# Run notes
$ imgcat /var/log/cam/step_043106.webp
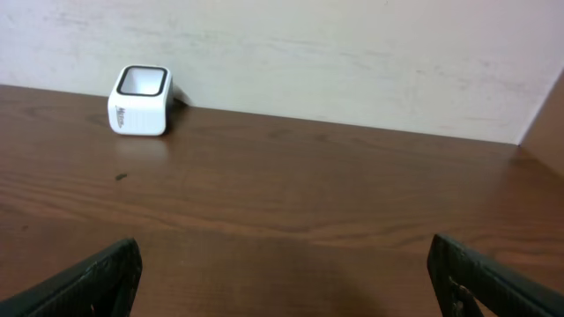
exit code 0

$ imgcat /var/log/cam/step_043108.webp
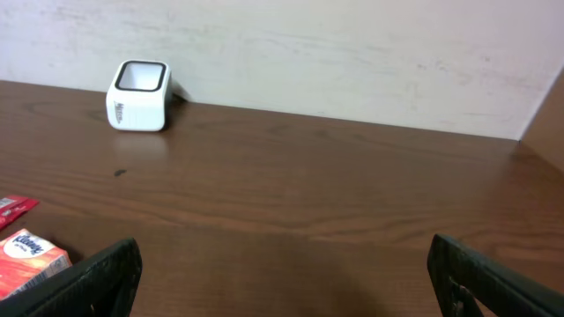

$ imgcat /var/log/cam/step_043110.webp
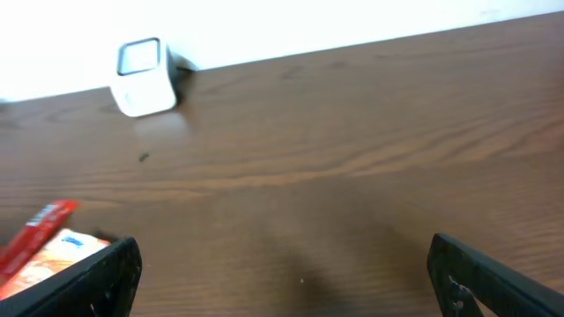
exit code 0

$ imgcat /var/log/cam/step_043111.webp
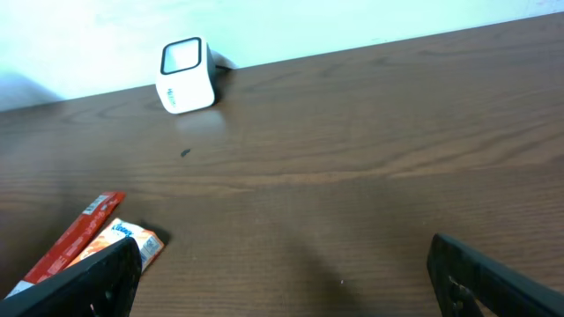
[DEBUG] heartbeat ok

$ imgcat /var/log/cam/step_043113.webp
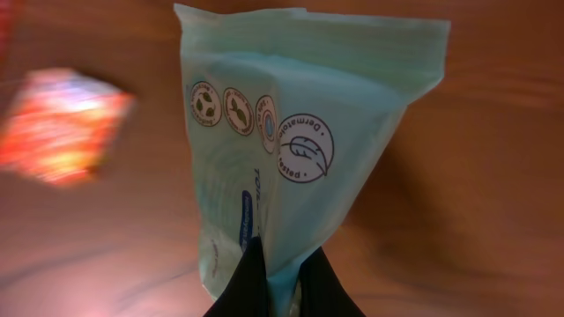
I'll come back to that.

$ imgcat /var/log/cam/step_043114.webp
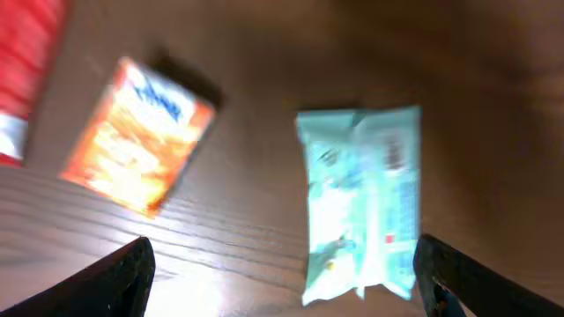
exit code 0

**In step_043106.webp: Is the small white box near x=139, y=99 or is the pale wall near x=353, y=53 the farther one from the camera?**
The pale wall, it's more distant.

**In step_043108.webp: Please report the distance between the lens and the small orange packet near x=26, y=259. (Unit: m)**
The small orange packet near x=26, y=259 sits about 0.23 metres away.

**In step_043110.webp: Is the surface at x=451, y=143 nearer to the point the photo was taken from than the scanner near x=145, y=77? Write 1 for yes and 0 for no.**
1

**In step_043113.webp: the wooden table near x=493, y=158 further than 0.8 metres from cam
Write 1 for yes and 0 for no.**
0

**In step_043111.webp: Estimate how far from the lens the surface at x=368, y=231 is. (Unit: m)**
The camera is 0.24 metres from the surface at x=368, y=231.

